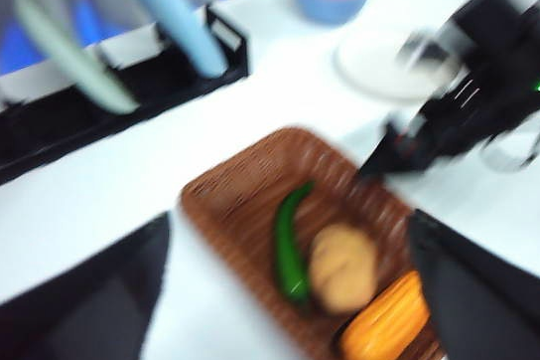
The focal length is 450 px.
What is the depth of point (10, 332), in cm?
6.7
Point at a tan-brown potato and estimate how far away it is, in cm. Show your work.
Position in the image: (344, 267)
Opposite edges: (308, 269), (377, 269)
Apparent size = 377 − 308 = 69 px
Actual size ≈ 7.1 cm
Distance = focal length × actual size / apparent size = 450 × 7.1 / 69 = 46.3 cm
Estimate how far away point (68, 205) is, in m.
0.56
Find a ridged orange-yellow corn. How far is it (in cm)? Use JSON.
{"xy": [382, 335], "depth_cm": 40.4}
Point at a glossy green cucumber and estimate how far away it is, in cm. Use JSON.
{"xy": [290, 246], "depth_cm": 49.8}
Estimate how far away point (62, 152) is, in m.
0.60
